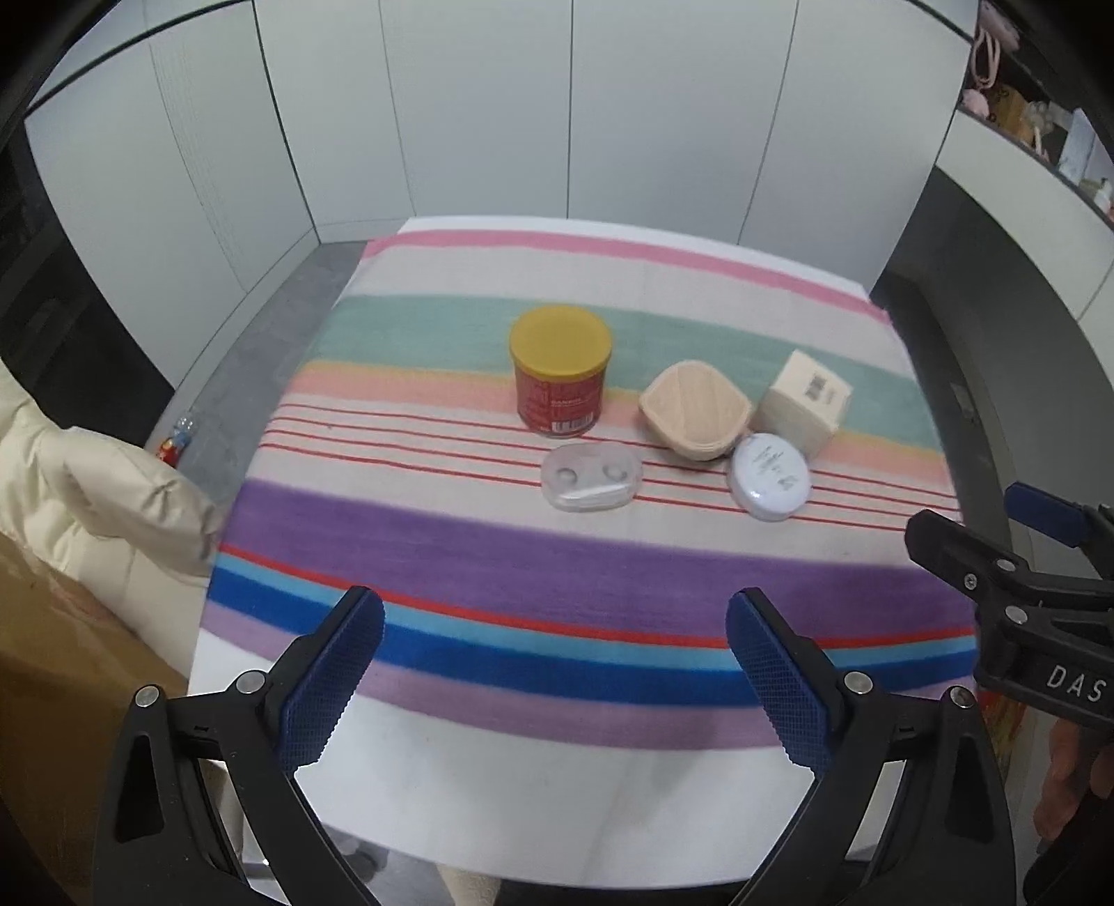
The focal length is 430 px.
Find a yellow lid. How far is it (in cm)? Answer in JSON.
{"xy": [560, 339], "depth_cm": 22.5}
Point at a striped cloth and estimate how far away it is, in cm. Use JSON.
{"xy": [487, 557], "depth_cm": 22.9}
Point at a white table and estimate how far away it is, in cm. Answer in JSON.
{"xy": [528, 822], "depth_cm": 16.0}
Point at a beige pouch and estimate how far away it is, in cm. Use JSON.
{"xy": [696, 412], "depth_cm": 23.8}
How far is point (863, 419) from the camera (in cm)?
27.9
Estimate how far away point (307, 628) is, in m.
0.204
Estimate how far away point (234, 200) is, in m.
0.766
